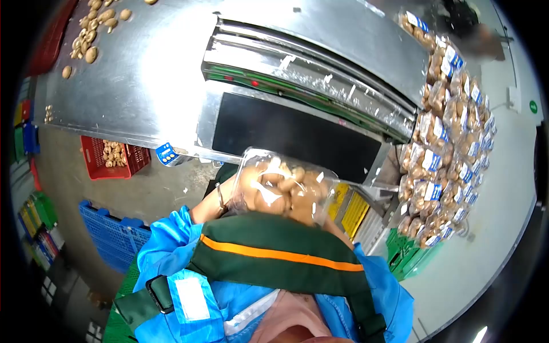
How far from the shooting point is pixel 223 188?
0.352 m

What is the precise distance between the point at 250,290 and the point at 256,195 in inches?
6.05

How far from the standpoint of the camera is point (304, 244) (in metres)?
0.209

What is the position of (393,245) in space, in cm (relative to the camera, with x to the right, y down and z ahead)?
(86.2, 60.6, 104.3)

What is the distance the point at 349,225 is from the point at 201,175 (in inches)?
56.69

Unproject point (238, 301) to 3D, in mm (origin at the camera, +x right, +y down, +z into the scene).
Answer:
(-42, 134, 133)

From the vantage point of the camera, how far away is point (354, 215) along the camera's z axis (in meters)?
1.522

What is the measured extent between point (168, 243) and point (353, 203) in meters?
1.616

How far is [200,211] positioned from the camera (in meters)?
0.322

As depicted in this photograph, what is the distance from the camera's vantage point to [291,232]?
0.224 meters

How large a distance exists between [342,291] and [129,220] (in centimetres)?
211.6

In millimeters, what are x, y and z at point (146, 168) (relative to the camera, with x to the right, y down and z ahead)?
(-1161, 20, 1205)

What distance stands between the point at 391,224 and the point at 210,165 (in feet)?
4.249

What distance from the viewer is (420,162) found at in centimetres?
45.7

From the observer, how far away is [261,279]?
0.533 ft

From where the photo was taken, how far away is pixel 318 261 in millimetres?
191

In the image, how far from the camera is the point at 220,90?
12.17 inches

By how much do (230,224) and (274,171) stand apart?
4.41 inches
